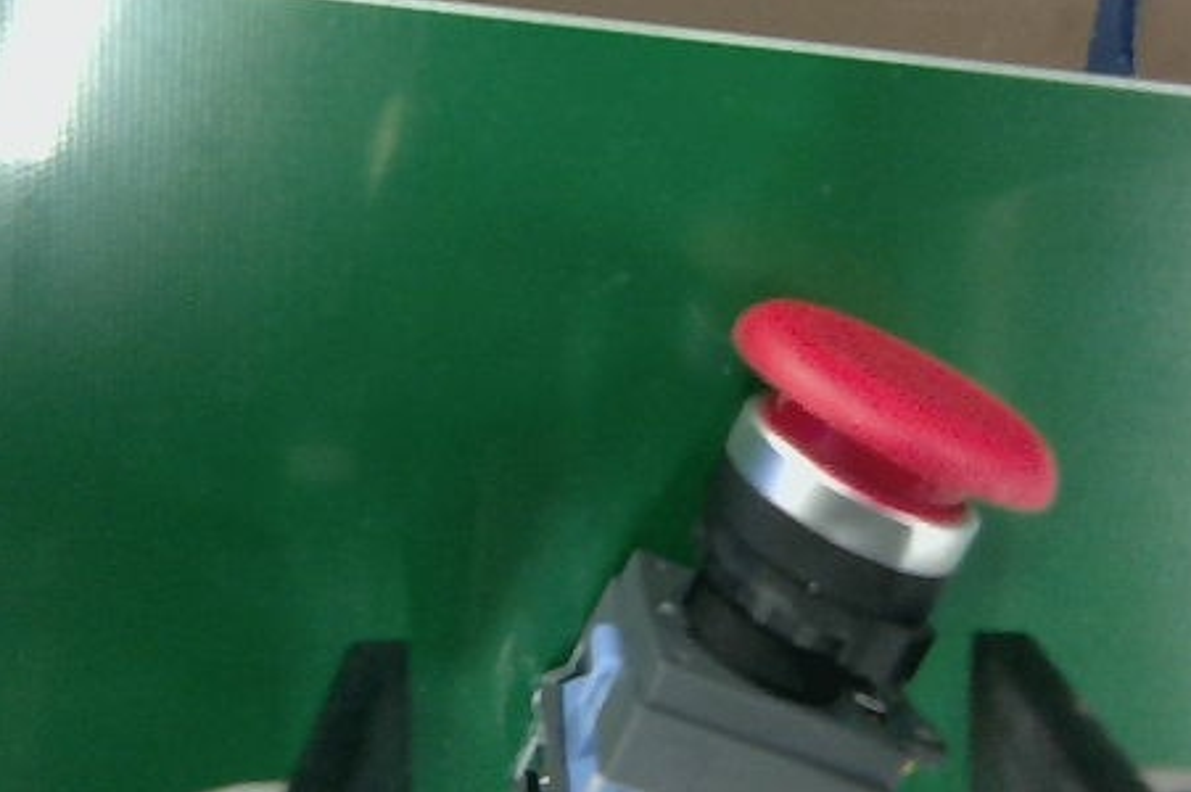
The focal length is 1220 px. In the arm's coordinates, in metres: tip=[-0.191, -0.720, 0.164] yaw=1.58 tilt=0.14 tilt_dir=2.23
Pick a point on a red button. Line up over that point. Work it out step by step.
Red button: pixel (883, 418)
Going straight down, the gripper lands at: (682, 690)
Error right in the picture ≈ 0.024 m
Error up in the picture ≈ 0.037 m
Picture right, in the arm's axes = (cos(yaw), sin(yaw)) = (cos(1.58), sin(1.58)) = (-0.009, 1.000)
Picture up, in the arm's axes = (-sin(yaw), cos(yaw)) = (-1.000, -0.009)
Move = error right · picture right + error up · picture up = 0.024 · (-0.009, 1.000) + 0.037 · (-1.000, -0.009) = (-0.037, 0.024) m
Target = tip + move = (-0.191, -0.720) + (-0.037, 0.024) = (-0.228, -0.696) m
Distance to move = √((-0.037)² + 0.024²) = 0.044 m
Lined up before moving (within 0.02 m)? 0.044 ≥ 0.02, so no
